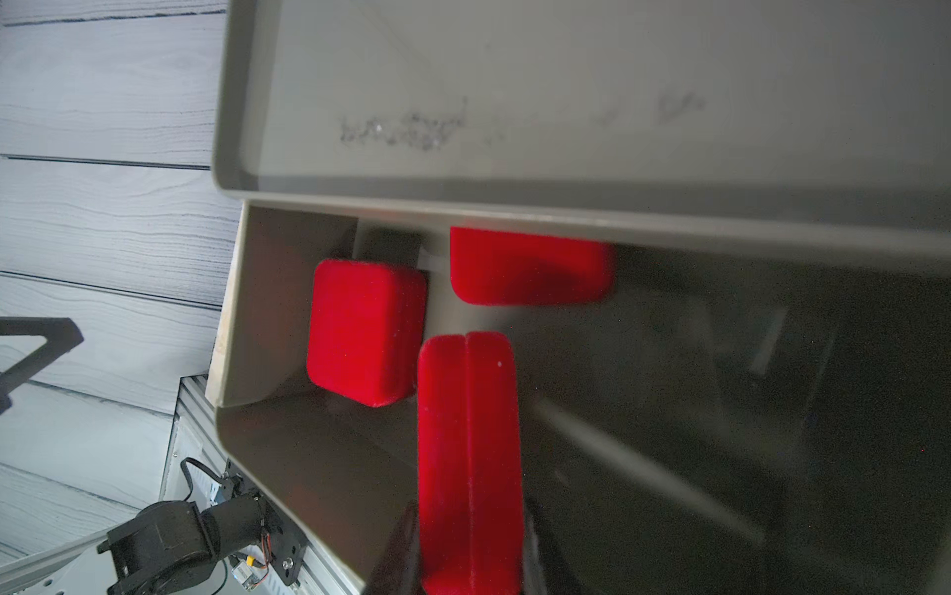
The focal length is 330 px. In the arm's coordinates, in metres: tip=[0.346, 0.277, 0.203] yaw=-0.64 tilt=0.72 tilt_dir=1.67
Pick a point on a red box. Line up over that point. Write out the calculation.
Red box: pixel (468, 438)
Where the gripper would land: (518, 467)
Offset right in the picture ~ 0.011 m (as if seen from straight overhead; perspective puts the point's pixel left of the landing spot)
Offset up in the picture ~ 0.026 m
Picture right, in the arm's axes = (cos(yaw), sin(yaw)) = (cos(-0.64), sin(-0.64)) = (0.802, -0.597)
Picture up, in the arm's axes = (-sin(yaw), cos(yaw)) = (0.597, 0.802)
Move = offset right * picture right + offset up * picture up = 0.011 * (0.802, -0.597) + 0.026 * (0.597, 0.802) = (0.024, 0.014) m
New position = tip + move = (0.346, 0.277) + (0.024, 0.014) = (0.370, 0.291) m
Length of the move = sqrt(0.024**2 + 0.014**2) = 0.028 m
Already lined up (within 0.02 m)? 0.028 >= 0.02, so no
